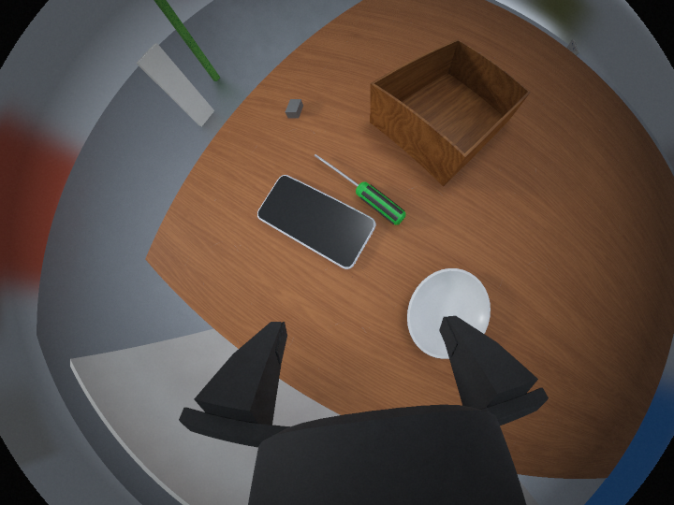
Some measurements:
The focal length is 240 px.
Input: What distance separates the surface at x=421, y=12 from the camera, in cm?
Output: 35.4cm
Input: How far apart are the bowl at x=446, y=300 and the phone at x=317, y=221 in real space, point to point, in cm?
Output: 18.8cm
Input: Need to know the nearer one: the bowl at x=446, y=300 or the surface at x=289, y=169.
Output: The bowl at x=446, y=300
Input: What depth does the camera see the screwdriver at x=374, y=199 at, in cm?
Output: 27.8cm
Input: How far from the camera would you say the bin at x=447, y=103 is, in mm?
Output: 305mm
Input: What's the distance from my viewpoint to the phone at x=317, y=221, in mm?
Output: 295mm
